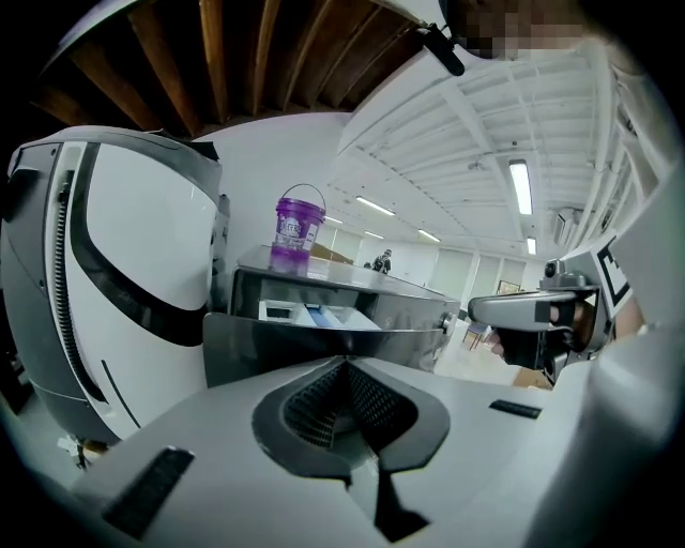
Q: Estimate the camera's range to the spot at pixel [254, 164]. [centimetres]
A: Close to 117.5cm.
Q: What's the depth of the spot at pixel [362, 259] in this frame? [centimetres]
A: 605.9cm.
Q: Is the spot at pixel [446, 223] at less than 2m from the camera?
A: No.
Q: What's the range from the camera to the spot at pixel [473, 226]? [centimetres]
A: Roughly 353.5cm.
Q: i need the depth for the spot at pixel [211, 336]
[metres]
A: I'd estimate 0.087m.
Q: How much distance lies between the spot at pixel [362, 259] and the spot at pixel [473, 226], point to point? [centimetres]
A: Straight line: 381.6cm.
